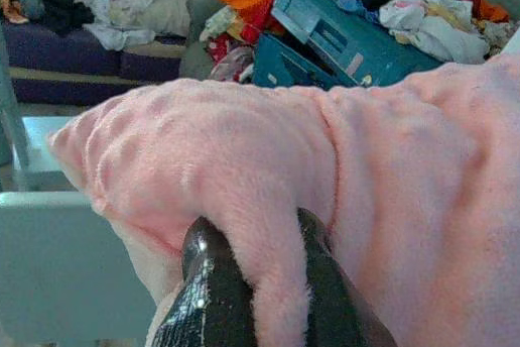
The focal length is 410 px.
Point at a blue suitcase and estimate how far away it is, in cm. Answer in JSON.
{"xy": [358, 49], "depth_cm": 82.5}
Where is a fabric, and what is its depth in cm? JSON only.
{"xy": [485, 11], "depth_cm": 89.6}
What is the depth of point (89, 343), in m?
0.473
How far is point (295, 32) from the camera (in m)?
0.992
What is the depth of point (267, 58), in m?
1.084
